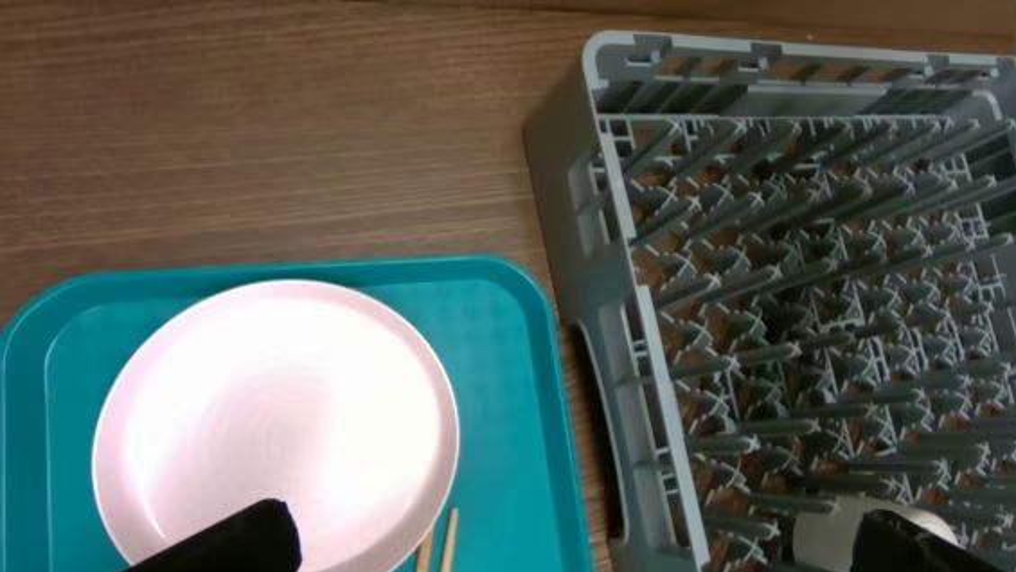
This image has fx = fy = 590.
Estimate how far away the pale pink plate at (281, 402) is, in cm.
31.1
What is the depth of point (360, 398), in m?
0.359
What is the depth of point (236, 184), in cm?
36.2
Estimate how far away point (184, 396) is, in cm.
32.3
